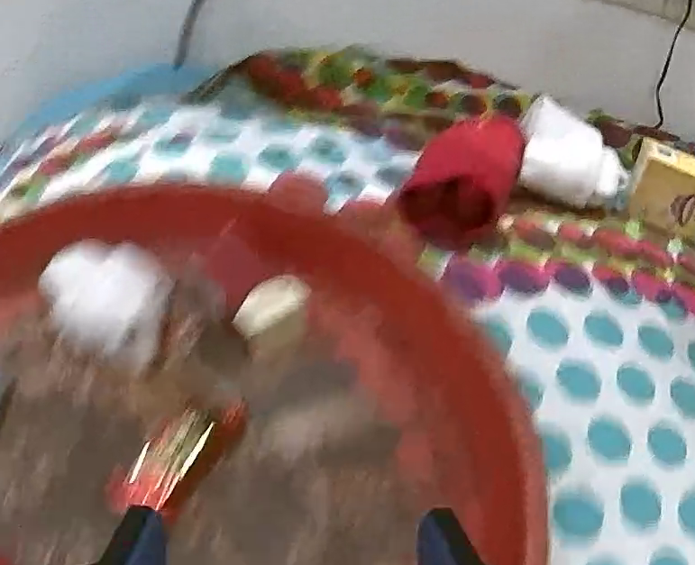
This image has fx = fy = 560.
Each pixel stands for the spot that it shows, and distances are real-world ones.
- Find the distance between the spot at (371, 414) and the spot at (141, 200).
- 0.16 m
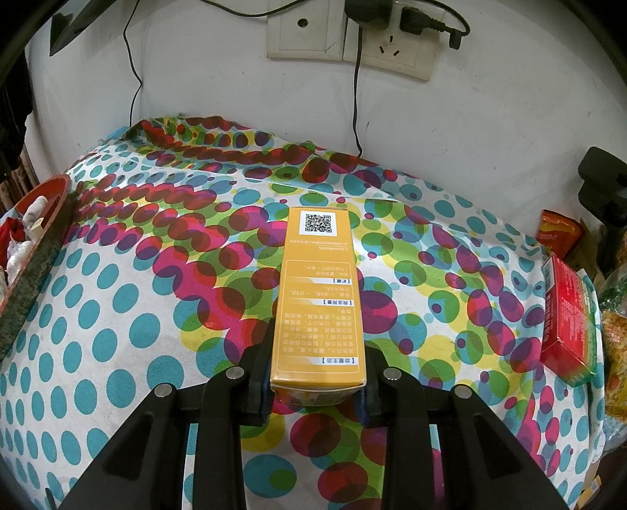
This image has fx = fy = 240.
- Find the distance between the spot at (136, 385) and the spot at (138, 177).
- 0.25 m
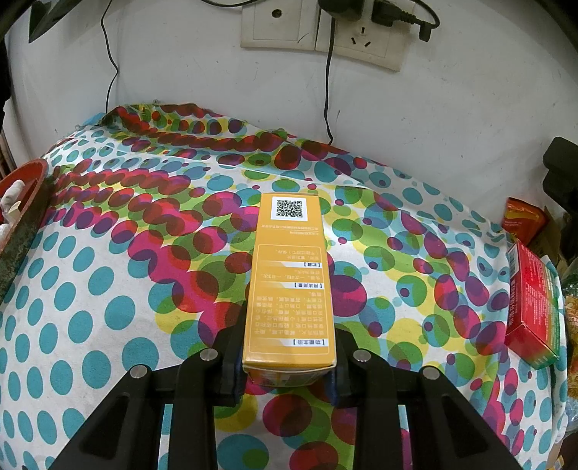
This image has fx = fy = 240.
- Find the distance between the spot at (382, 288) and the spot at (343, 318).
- 0.04 m
